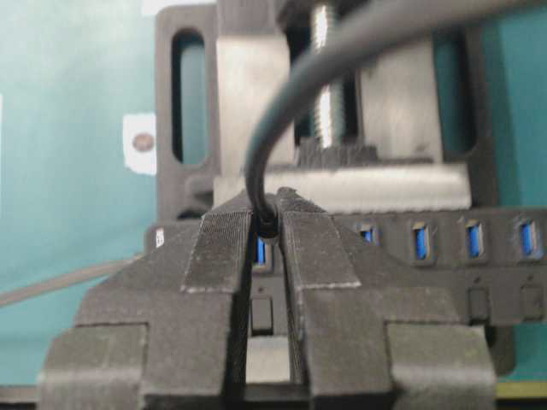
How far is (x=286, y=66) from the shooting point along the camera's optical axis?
0.821ft

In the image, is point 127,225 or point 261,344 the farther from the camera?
point 127,225

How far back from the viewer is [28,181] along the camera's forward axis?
0.27m

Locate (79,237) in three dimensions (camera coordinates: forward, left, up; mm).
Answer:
(269, 92, -12)

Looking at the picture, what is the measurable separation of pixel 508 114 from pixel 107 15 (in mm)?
209

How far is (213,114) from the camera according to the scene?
265 mm

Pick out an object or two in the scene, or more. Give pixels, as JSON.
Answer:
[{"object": "blue port", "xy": [262, 249]}]

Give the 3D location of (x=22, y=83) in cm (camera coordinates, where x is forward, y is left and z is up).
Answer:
(27.8, 12.4, 6.5)

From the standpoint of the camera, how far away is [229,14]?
257mm

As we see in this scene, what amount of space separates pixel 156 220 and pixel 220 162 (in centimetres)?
4.3

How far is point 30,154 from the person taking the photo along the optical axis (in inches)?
10.78

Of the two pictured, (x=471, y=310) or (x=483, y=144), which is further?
(x=483, y=144)

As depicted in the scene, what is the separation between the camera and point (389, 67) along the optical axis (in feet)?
0.82

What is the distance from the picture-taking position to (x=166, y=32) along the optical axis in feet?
0.90

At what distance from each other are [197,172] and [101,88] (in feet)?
0.23

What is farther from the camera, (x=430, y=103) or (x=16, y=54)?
(x=16, y=54)

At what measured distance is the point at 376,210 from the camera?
0.709 ft

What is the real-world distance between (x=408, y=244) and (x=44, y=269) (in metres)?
0.17
